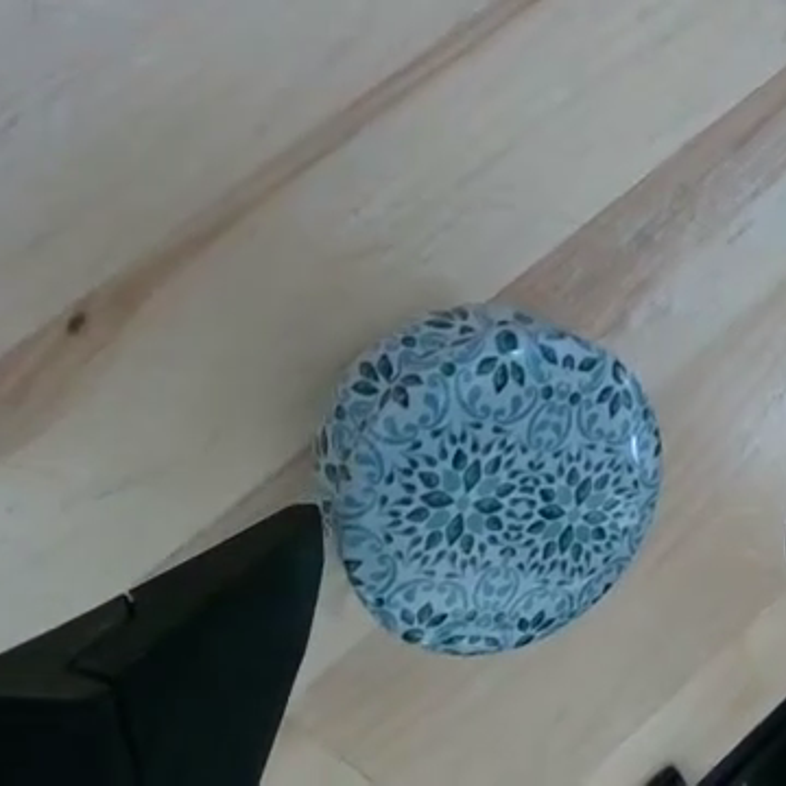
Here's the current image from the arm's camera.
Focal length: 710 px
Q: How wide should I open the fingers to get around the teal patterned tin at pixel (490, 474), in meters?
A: ~0.06 m
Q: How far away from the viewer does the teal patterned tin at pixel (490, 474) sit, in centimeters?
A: ~12 cm
